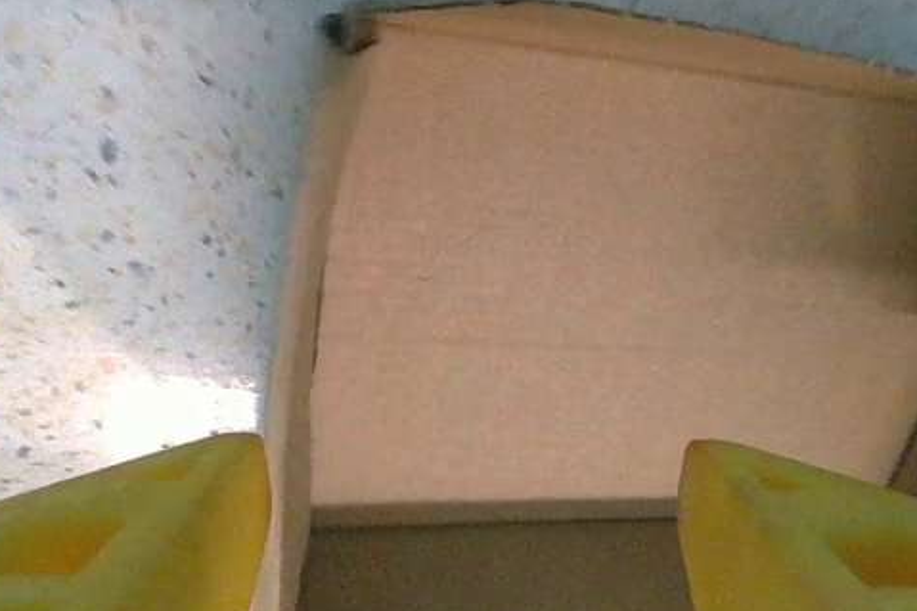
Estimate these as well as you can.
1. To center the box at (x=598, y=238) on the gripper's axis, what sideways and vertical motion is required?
It's 3.2 cm right and 2.5 cm down in the gripper's frame.
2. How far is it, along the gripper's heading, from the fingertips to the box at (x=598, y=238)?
Something like 10.5 cm.
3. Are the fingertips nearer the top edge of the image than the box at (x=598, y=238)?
No.
